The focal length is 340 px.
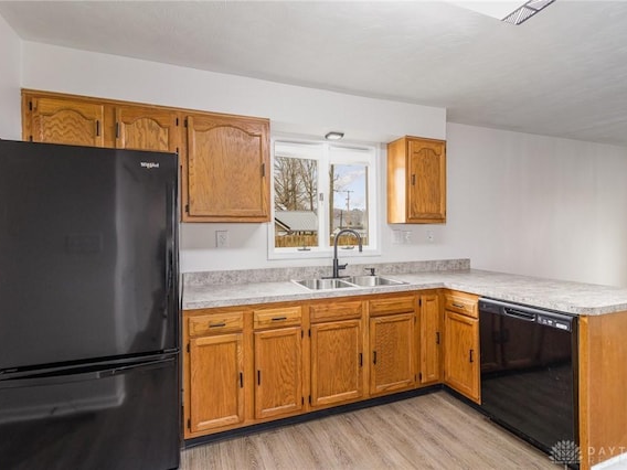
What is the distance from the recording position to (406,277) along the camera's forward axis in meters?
3.00

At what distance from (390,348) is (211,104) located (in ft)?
7.29

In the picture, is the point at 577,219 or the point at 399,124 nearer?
the point at 399,124

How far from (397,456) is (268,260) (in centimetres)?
164

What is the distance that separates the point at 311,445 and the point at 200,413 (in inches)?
28.0

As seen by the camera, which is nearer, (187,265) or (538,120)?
(187,265)

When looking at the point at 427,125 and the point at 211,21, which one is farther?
the point at 427,125

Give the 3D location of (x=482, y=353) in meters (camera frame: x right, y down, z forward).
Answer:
(1.17, 0.82, 2.31)

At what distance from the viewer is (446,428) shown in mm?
2236

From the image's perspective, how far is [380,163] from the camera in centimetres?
324

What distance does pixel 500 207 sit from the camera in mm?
3784

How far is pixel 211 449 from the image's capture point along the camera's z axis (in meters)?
2.06

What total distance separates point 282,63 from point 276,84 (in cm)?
31

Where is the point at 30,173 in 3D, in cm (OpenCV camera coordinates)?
(-126, -27, 153)

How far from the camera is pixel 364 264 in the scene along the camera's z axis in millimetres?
3142

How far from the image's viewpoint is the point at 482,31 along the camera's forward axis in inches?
75.2

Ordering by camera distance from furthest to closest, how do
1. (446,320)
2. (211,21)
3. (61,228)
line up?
(446,320), (211,21), (61,228)

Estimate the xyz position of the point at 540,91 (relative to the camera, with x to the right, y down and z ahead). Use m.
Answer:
(1.87, -1.18, 2.74)

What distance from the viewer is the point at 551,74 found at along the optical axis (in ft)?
7.98

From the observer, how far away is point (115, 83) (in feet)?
7.26

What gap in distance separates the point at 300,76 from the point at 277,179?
87cm

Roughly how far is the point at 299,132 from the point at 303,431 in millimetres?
2303

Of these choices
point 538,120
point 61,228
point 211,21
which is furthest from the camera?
point 538,120
